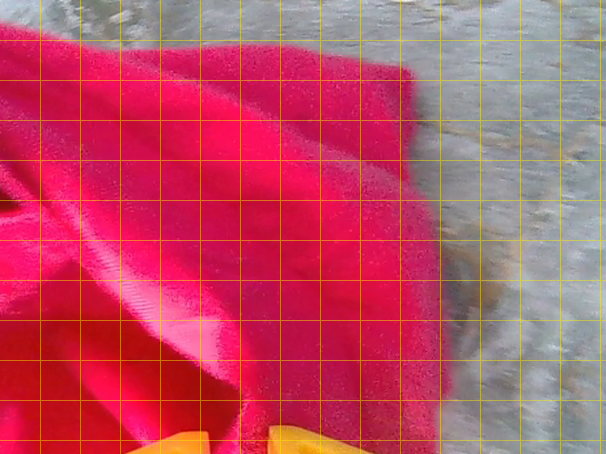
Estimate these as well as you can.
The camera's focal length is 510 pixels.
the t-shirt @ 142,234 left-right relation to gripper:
left
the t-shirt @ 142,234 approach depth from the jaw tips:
16mm
